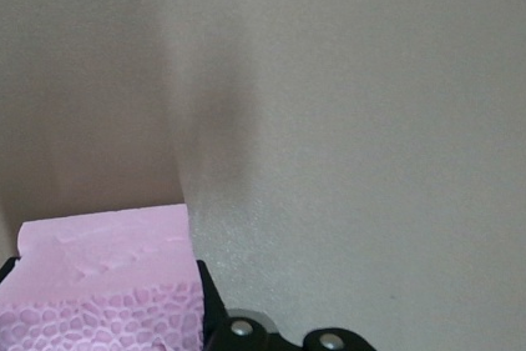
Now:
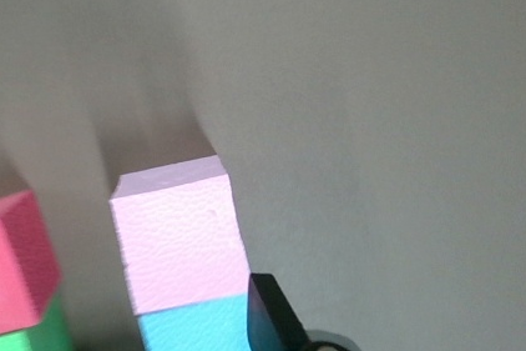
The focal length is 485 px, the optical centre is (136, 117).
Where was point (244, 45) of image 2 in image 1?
[246, 89]
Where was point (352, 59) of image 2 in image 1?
[415, 135]
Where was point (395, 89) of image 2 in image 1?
[473, 190]
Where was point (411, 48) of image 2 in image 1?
[513, 129]
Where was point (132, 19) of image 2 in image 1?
[64, 19]
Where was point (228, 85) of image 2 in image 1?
[210, 150]
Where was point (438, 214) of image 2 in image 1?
out of view
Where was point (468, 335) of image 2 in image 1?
out of view
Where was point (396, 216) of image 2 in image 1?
out of view
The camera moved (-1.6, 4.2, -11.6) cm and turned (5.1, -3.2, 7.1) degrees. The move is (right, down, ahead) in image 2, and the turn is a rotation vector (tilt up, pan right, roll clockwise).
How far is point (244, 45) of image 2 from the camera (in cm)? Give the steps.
In image 1: (246, 89)
Lens distortion: small
Corrected for the turn = (246, 89) rotated by (-5.1, 3.2, -7.1) degrees = (273, 117)
Disparity in y = 117 - 45 = 72 px
Pixels from centre = 117 - 117 = 0 px
Depth = (focal length · move down - pixels from centre · move ahead) / disparity = (485 · 4.2 - 0 · (-11.6)) / 72 = (2037 - 0) / 72 = 2037 / 72 = 28.3 cm
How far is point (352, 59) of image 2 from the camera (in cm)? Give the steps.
In image 1: (415, 135)
Lens distortion: small
Corrected for the turn = (415, 135) rotated by (-5.1, 3.2, -7.1) degrees = (456, 142)
Disparity in x = 456 - 352 = 104 px
Pixels from centre = 456 - 136 = 320 px
Depth = (focal length · move right - pixels from centre · move ahead) / disparity = (485 · (-1.6) - 320 · (-11.6)) / 104 = (-776 - (-3712)) / 104 = 2936 / 104 = 28.2 cm
